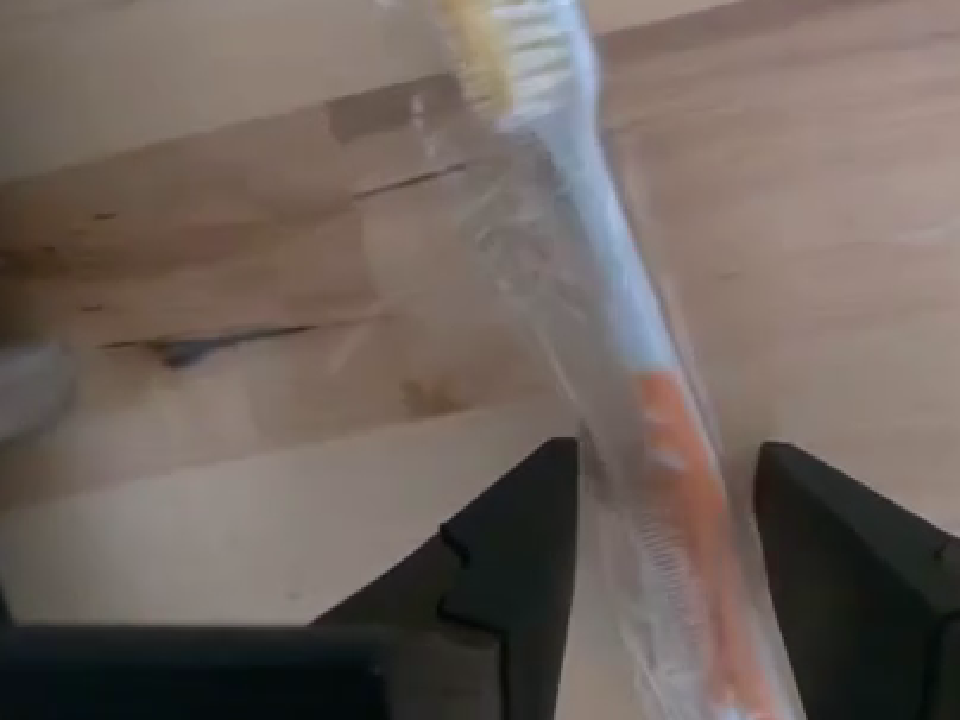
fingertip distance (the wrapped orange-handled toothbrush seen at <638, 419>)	1 cm
